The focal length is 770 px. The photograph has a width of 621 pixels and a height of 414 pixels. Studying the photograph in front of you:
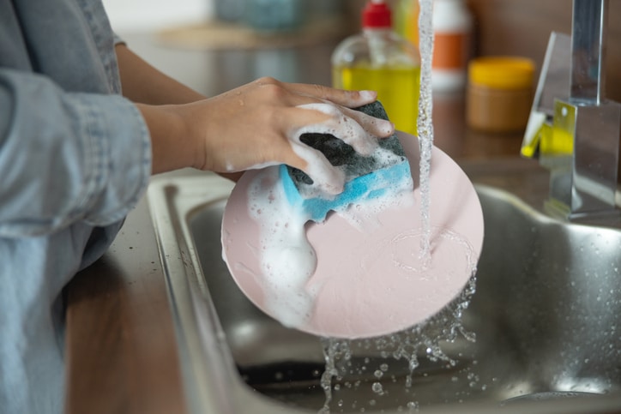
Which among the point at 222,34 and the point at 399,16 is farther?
the point at 222,34

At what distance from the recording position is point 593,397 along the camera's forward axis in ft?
1.55

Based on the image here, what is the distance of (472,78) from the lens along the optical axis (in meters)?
1.19

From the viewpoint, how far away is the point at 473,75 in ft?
3.89

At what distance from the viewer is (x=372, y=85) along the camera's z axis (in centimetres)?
123

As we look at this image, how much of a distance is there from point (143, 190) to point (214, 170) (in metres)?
0.08

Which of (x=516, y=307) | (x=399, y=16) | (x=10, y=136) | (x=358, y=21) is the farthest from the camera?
(x=358, y=21)

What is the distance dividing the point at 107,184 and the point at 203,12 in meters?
2.36

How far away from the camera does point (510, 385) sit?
0.77 metres

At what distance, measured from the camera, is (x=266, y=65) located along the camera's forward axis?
5.86 feet

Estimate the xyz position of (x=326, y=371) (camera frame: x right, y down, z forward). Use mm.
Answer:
(16, 169, 788)

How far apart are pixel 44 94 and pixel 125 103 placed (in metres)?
0.06

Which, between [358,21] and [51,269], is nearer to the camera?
[51,269]

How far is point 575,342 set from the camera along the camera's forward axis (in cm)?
78

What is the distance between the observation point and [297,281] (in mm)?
660

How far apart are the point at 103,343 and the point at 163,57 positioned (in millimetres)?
1467

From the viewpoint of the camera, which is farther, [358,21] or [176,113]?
[358,21]

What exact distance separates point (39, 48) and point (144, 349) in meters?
0.24

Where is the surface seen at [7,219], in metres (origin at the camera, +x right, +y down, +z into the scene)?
(-0.19, 0.01, 0.48)

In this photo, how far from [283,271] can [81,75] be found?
23cm

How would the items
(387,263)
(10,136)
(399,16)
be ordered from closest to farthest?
(10,136), (387,263), (399,16)

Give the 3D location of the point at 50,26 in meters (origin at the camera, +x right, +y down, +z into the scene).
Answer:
(-0.20, -0.14, 0.58)

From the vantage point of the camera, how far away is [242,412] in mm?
468
